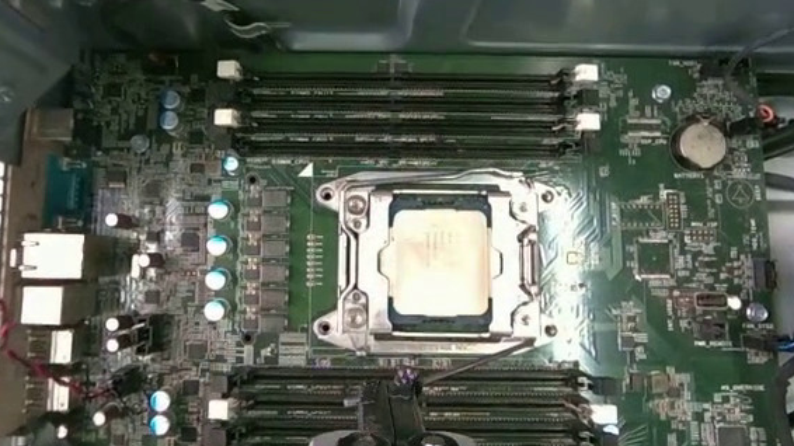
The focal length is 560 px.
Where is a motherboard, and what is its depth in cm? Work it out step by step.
Location: (335, 220)
Endpoints: (101, 279), (773, 285)
Span in pixels = √((773 − 101)² + (285 − 279)²) = 672 px
True span ≈ 28.4 cm
Depth = focal length × true span ÷ span in pixels = 560 × 28.4 ÷ 672 = 23.7 cm
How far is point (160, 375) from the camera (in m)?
0.232
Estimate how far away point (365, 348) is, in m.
0.231
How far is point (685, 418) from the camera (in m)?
0.230
